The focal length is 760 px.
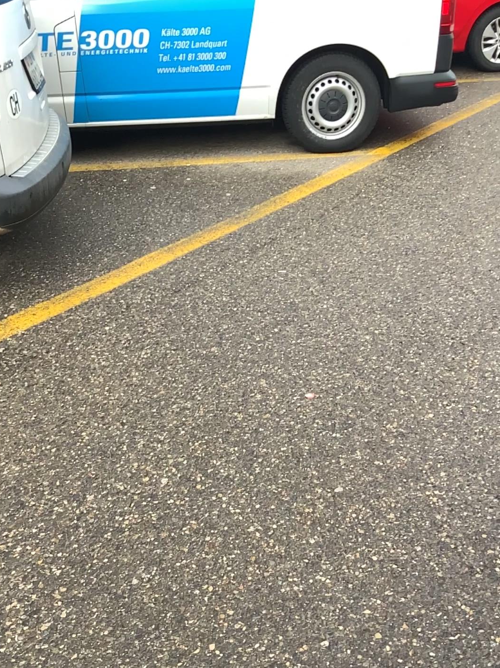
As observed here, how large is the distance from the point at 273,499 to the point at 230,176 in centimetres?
308

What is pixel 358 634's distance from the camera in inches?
69.1

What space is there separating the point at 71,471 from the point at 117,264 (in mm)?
1562

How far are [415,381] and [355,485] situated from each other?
0.64 m

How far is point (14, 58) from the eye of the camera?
3.03m

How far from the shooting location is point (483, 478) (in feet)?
7.37

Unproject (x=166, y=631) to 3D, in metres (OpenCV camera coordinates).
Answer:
(-0.20, 0.70, 1.78)

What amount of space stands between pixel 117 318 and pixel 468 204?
2228mm

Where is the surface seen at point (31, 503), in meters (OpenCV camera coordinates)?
(-0.63, 0.49, 2.20)

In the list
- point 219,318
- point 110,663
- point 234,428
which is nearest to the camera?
point 110,663

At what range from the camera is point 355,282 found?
3469 mm

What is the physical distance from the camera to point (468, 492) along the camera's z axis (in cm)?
219

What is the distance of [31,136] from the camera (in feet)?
10.5

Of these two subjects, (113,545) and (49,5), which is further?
(49,5)

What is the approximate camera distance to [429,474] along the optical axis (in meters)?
2.27

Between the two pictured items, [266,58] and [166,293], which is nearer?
[166,293]

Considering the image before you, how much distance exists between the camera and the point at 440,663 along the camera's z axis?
66.3 inches

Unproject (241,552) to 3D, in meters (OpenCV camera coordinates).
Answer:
(-0.02, 0.58, 2.00)

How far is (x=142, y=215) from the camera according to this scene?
4279 mm

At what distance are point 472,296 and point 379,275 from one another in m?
0.44

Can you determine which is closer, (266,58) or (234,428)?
(234,428)

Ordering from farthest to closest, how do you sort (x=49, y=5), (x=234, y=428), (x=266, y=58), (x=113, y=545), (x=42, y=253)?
(x=266, y=58), (x=49, y=5), (x=42, y=253), (x=234, y=428), (x=113, y=545)

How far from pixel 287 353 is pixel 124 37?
2840mm
